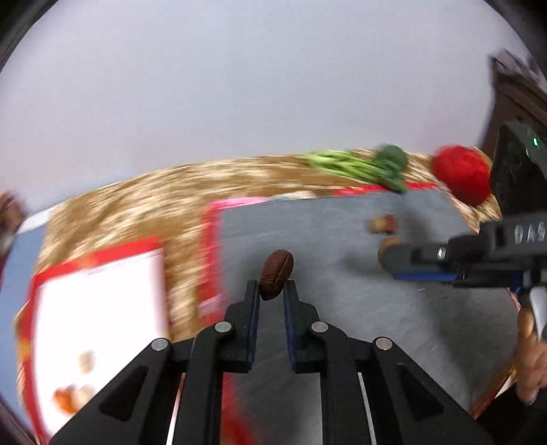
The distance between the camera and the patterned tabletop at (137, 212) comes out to 0.27 metres.
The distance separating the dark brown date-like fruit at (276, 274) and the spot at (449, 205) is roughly 0.36 metres.
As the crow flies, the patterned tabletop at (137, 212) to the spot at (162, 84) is 0.20 metres.
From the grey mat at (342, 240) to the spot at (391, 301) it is 0.09 metres.
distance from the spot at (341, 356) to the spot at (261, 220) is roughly 0.20 metres
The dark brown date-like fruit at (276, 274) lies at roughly 0.12 metres from the camera.
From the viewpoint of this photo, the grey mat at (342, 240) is 0.24 metres away.
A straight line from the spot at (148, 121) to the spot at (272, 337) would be 0.36 metres long.
